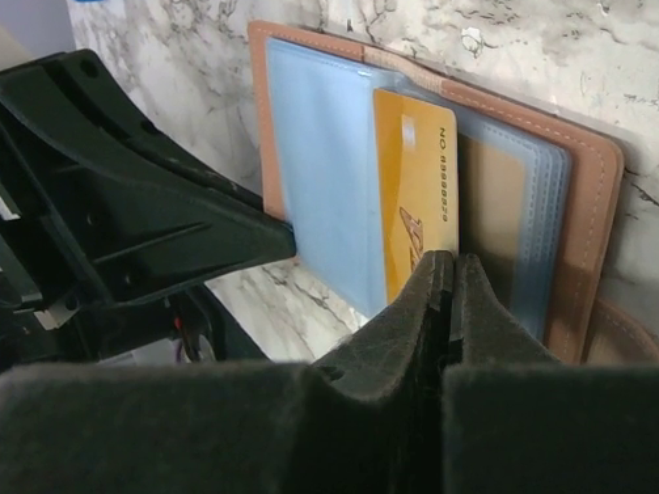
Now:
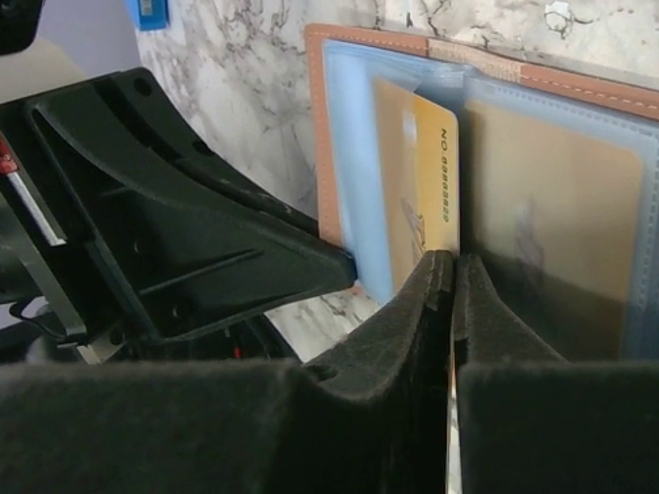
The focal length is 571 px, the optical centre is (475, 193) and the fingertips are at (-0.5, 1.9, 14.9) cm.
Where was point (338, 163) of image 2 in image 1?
[280, 146]
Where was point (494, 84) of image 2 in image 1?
[421, 94]
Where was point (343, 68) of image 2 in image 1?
[285, 65]
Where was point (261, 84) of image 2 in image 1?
[207, 66]
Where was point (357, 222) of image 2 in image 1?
[297, 198]
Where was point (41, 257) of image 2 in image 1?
out of view
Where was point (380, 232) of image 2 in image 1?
[325, 211]
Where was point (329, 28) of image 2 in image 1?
[272, 26]
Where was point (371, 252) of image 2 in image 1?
[310, 226]
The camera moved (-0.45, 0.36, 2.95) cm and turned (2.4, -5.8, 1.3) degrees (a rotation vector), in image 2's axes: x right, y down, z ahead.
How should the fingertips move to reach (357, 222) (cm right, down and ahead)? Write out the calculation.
In image 1: (297, 198)
Lens distortion: small
With the camera's turn undone = (297, 198) rotated by (-2.4, 5.8, -1.3) degrees = (359, 225)
Shift in y = 225 - 222 = 3 px, too small to triangulate
Depth ≈ 20.4 cm
Right of the camera = (x - centre x) * depth / focal length = (357 - 475) * 20.4 / 571 = -4.2 cm
Down from the camera = (y - centre y) * depth / focal length = (222 - 193) * 20.4 / 571 = 1.0 cm
From the fingertips = (right, down, depth) - fingertips = (-4.2, 1.0, 20.4) - (-0.5, 1.9, 14.9) = (-3.7, -0.9, 5.5) cm
Between the fingers? no
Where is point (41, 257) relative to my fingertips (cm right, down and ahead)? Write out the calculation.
In image 1: out of view, so can't triangulate
Depth ≈ 19.4 cm
Right of the camera ≈ -15.0 cm
Down from the camera ≈ 2.2 cm
From the fingertips = (right, down, depth) - fingertips = (-15.0, 2.2, 19.4) - (-0.5, 1.9, 14.9) = (-14.5, 0.3, 4.5) cm
Between the fingers? no
